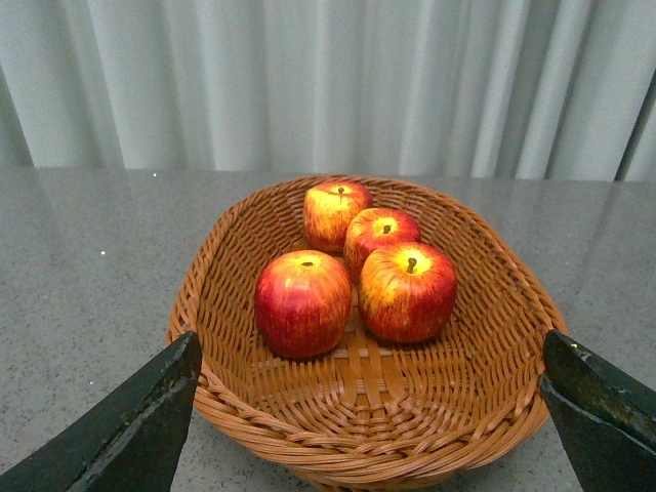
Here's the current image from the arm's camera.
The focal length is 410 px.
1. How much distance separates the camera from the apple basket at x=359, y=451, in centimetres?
16.6 centimetres
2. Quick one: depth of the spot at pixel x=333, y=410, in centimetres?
24.9 centimetres
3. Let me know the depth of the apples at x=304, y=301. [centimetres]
25.5 centimetres
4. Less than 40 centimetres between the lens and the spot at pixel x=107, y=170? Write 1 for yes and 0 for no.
0
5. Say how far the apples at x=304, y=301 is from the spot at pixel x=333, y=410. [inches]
2.7 inches
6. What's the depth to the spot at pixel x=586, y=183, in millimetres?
650 millimetres
